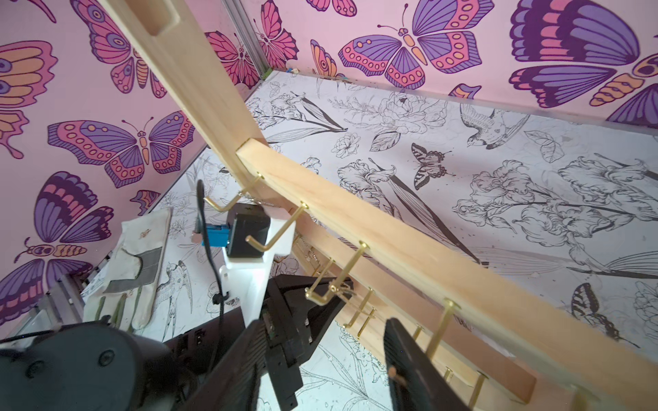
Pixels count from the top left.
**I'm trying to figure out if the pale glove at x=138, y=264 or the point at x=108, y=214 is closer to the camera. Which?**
The pale glove at x=138, y=264

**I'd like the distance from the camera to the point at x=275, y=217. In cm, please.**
~17.2 cm

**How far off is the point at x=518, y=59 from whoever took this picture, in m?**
~0.385 m

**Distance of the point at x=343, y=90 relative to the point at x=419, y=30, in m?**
~0.194 m

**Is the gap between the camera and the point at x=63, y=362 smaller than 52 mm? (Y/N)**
N

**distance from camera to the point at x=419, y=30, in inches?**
~17.2 in

